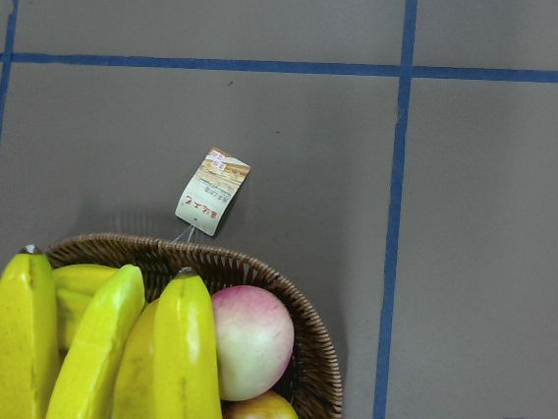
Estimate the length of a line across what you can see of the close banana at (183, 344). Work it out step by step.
Physical span: about 3.9 cm
Edges: (154, 346), (215, 342)
Span in the image = sqrt((215 - 154)^2 + (346 - 342)^2) = 61 px
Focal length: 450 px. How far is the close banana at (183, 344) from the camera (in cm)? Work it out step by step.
Depth = focal length * physical span / span in the image = 450 * 3.9 / 61 = 28.8 cm
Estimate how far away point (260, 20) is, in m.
0.422
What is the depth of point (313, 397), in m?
0.370
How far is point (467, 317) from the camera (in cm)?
37.8
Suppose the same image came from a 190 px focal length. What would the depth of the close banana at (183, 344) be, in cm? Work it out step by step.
Depth = focal length * physical span / span in the image = 190 * 3.9 / 61 = 12.1 cm
